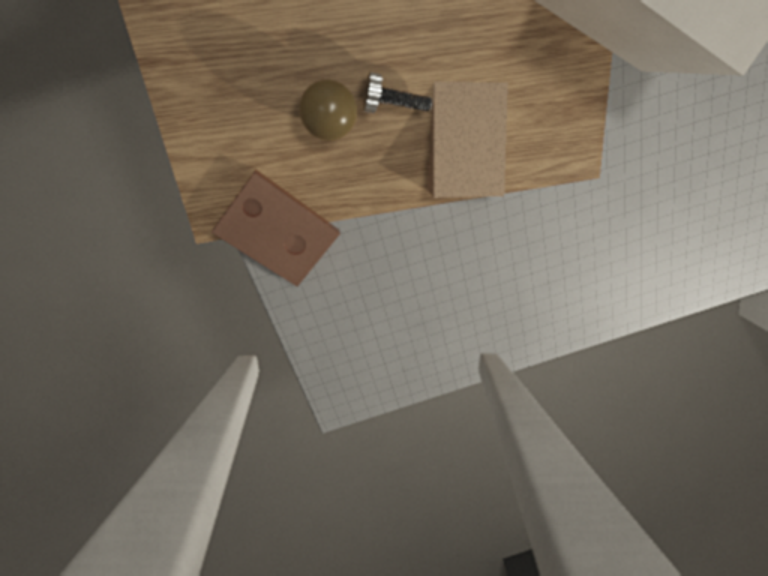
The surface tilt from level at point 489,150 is 15 deg.
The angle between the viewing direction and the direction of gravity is 28 deg.
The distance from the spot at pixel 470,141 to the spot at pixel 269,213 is 6.9 inches.
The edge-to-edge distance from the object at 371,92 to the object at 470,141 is 0.3 inches.
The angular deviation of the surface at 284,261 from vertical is 89 deg.
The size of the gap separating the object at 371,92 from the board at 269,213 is 3.5 inches.
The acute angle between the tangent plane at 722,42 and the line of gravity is 90 deg.
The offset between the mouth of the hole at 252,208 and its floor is 0.3 inches.
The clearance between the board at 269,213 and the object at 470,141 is 3.3 inches.
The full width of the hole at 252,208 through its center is 0.6 inches.
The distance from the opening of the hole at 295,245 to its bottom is 0.2 inches.
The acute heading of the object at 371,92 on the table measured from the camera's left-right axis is 11 deg.
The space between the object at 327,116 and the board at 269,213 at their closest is 2.0 inches.
